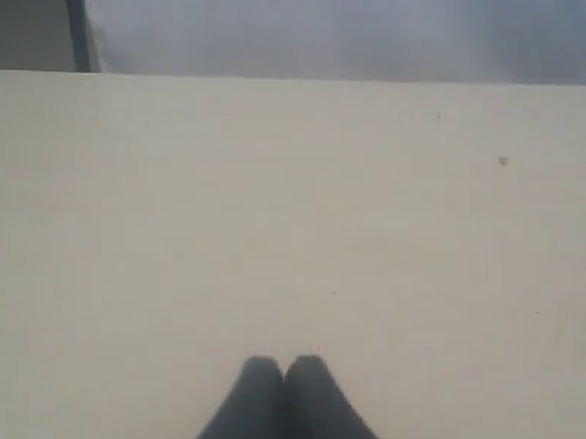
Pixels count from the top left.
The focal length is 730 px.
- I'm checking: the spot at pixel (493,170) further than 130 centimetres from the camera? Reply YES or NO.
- NO
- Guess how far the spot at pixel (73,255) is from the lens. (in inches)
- Estimated at 17 inches.
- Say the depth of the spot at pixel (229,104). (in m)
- Maybe 0.63 metres.
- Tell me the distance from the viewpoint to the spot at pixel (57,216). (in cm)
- The spot at pixel (57,216) sits about 47 centimetres away.
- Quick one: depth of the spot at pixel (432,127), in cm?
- It's 62 centimetres away.
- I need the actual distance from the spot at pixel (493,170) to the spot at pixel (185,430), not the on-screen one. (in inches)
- Around 13 inches.
